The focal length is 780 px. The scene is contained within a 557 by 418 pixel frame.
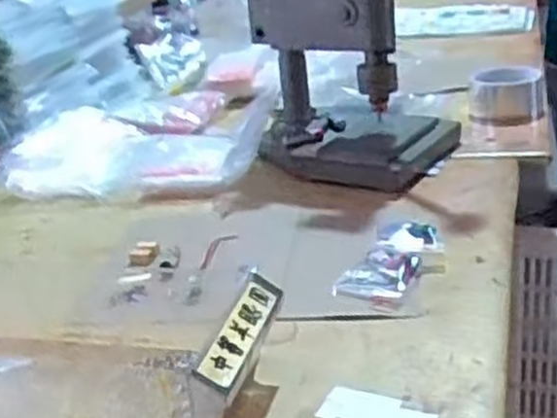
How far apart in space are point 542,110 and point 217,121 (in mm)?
478

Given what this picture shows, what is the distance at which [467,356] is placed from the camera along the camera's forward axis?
1.750 ft

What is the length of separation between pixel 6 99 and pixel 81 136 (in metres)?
0.106

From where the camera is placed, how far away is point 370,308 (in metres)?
0.604

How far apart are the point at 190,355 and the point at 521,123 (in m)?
0.596

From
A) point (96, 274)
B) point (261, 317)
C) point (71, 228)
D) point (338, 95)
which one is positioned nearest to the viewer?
point (261, 317)

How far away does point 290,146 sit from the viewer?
3.000 feet

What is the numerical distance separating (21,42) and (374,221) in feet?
1.900

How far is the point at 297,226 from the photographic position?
2.466 feet

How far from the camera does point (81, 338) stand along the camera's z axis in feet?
1.968

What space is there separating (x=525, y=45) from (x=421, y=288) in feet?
3.329

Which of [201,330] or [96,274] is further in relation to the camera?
[96,274]

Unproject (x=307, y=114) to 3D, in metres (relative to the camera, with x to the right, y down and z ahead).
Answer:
(0.035, -0.113, 0.933)

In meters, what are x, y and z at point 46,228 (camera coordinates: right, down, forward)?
(-0.247, 0.021, 0.835)

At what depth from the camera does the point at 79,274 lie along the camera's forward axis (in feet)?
2.312

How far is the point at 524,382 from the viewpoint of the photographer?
100.3cm

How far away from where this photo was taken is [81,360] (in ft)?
1.919

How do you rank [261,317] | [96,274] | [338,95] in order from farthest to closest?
[338,95] → [96,274] → [261,317]

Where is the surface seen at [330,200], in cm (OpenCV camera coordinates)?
(5.4, -0.9, 81.9)

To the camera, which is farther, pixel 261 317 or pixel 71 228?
pixel 71 228

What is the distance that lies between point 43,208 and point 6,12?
1.058 ft

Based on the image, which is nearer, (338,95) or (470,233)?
(470,233)

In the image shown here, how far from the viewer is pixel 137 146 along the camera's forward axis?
998 millimetres
